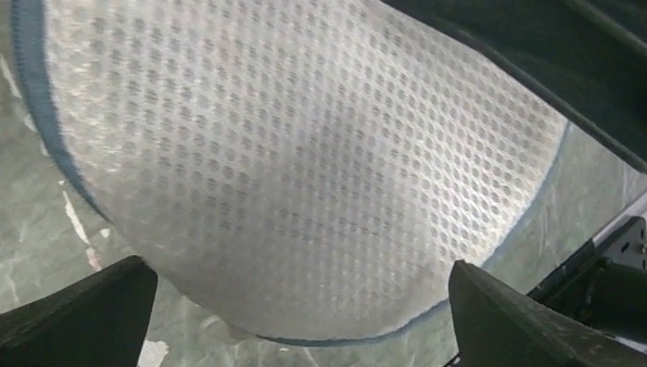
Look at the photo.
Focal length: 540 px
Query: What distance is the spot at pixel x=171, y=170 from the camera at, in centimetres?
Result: It's roughly 12.4 centimetres from the lens.
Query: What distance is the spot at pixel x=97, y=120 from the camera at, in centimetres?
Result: It's roughly 11.3 centimetres from the lens.
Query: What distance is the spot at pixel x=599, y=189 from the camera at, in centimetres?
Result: It's roughly 49.0 centimetres from the lens.
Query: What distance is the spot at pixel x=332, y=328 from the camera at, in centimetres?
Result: It's roughly 15.0 centimetres from the lens.
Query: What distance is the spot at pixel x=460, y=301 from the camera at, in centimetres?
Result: It's roughly 13.6 centimetres from the lens.
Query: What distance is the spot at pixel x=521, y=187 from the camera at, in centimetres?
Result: It's roughly 17.5 centimetres from the lens.
